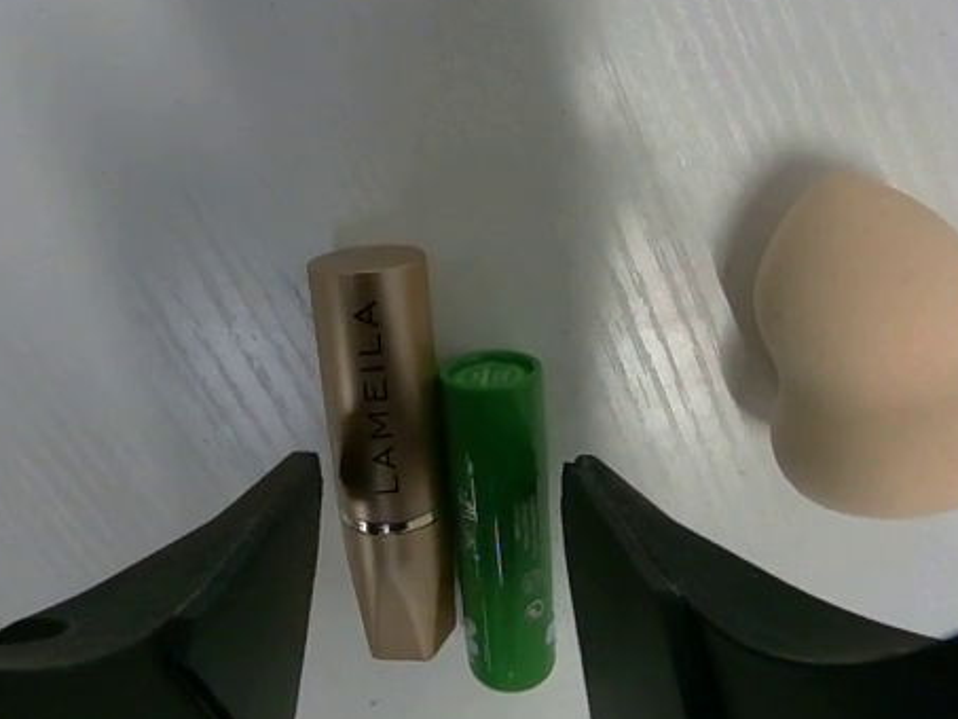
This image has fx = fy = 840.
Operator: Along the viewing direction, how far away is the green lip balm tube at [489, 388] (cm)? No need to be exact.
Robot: 14 centimetres
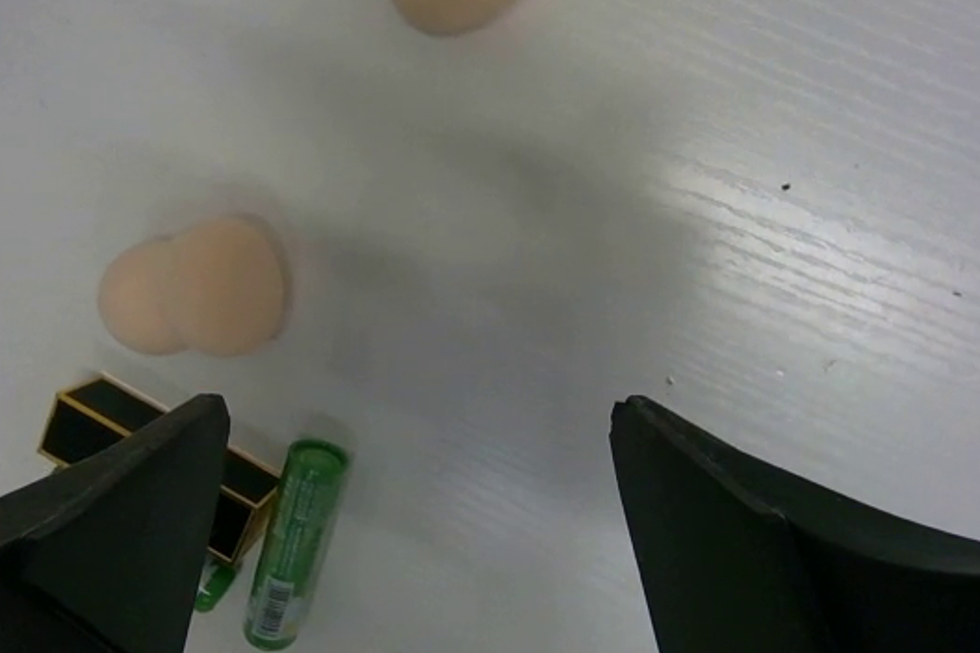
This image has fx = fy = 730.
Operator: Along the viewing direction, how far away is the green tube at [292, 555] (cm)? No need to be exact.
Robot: 22 centimetres
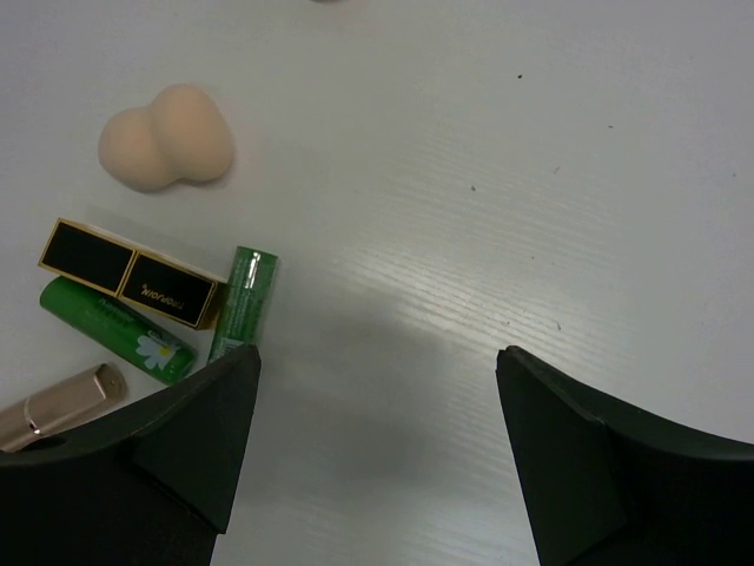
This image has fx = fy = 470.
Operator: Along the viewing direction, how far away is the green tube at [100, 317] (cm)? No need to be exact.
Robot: 20 centimetres
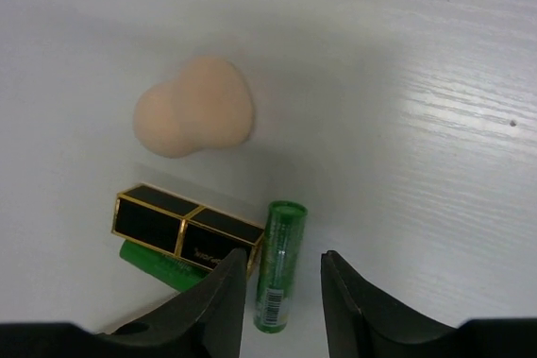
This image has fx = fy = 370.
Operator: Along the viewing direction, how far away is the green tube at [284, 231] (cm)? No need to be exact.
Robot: 17 centimetres
